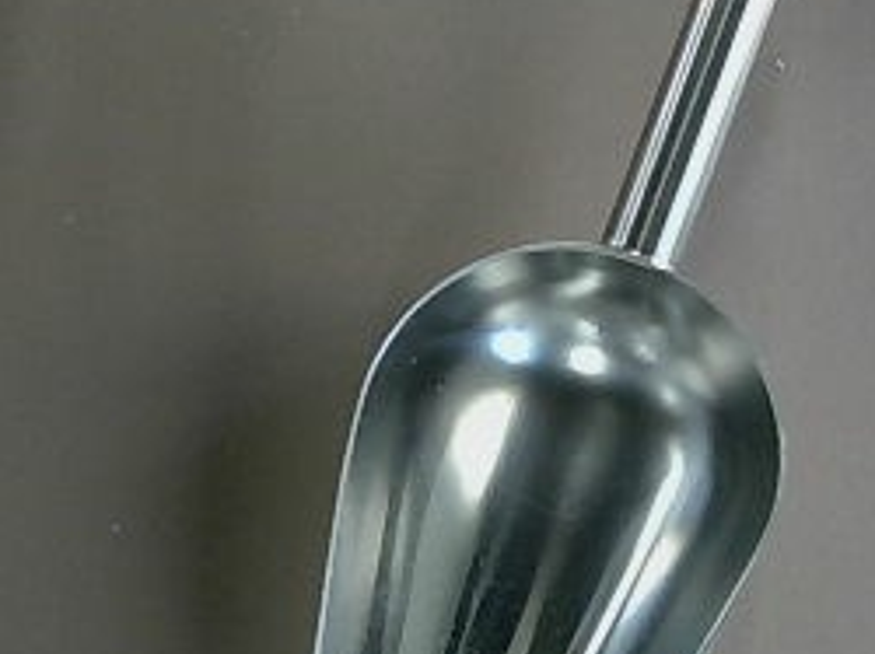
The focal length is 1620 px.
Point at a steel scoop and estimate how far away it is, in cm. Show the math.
Location: (540, 550)
Edge pixels: (412, 306), (768, 395)
Size in pixels = √((768 − 412)² + (395 − 306)²) = 367 px
Real size ≈ 8.2 cm
Depth = focal length × real size / size in pixels = 1620 × 8.2 / 367 = 36.2 cm
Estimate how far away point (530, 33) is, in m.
0.41
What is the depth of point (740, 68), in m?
0.36
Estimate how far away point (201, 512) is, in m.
0.40
